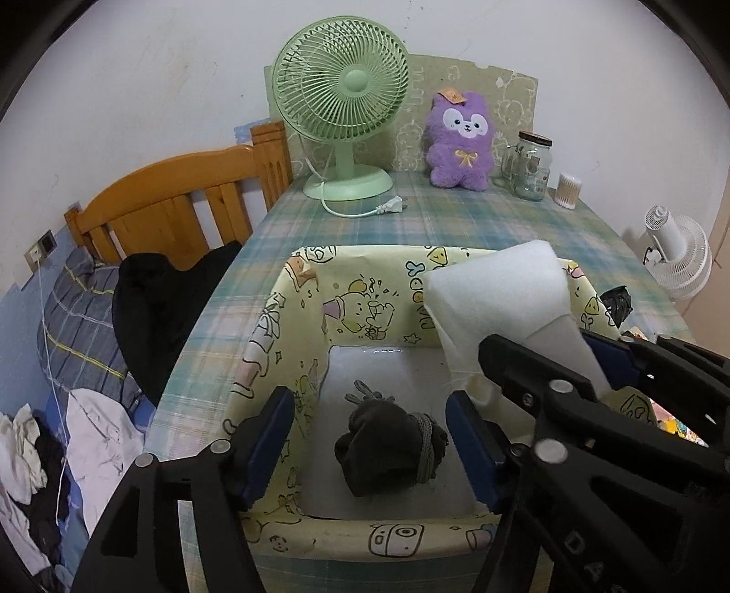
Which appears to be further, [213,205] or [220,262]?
[220,262]

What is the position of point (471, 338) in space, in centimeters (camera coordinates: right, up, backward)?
(4.5, -0.8, -11.8)

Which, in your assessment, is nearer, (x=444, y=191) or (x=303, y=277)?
(x=303, y=277)

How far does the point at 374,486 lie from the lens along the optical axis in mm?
125

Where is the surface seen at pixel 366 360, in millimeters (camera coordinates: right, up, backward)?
(-1, -32, -214)

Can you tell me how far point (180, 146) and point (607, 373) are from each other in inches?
32.55

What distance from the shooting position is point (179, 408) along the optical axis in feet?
0.635

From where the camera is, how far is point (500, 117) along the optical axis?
0.444 metres

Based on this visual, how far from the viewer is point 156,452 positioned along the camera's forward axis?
0.532 ft

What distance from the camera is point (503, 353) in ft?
0.309

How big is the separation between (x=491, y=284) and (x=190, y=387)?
24.3cm

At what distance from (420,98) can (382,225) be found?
13.31 inches

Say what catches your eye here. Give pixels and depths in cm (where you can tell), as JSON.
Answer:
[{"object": "green fan", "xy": [342, 91], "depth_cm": 28.5}, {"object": "dark grey drawstring pouch", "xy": [388, 452], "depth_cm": 12.6}, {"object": "yellow cartoon-print box", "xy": [365, 274], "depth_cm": 17.1}, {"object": "white bag", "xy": [502, 297], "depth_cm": 10.4}, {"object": "glass jar", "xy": [529, 164]}, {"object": "purple plush toy", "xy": [461, 137], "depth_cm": 42.1}]

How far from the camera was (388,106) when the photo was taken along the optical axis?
337mm

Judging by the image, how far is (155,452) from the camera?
162 mm

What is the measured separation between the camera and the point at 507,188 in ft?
1.656

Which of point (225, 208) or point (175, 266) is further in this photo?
point (175, 266)
